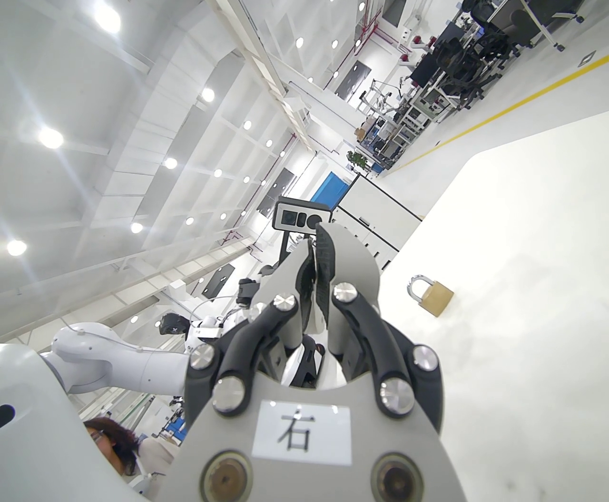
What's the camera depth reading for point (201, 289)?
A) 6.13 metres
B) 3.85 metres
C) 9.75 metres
A

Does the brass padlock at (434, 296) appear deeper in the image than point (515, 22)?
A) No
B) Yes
A

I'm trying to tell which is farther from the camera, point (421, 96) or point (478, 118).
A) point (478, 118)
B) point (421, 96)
B

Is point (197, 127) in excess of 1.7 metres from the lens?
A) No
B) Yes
B

